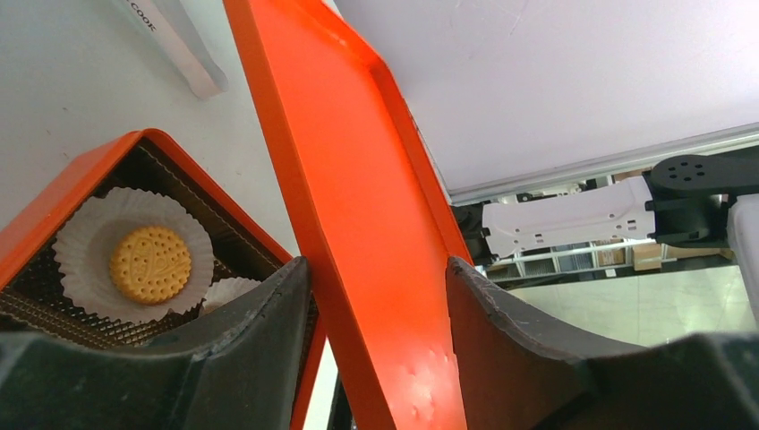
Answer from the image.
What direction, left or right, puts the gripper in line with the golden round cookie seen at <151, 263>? Left, that's it.
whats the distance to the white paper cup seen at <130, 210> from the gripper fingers It's 0.172 meters.
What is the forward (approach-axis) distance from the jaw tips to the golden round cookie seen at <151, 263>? The golden round cookie seen at <151, 263>: 0.047 meters.
